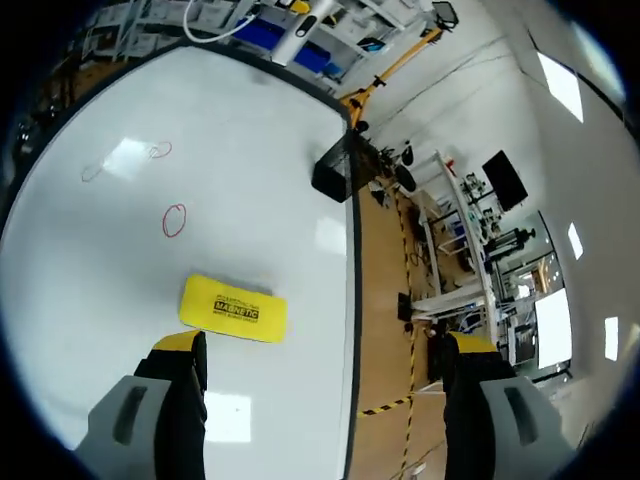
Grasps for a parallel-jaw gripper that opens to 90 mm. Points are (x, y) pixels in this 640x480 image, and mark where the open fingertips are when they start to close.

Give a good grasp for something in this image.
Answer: [[227, 346], [237, 282]]

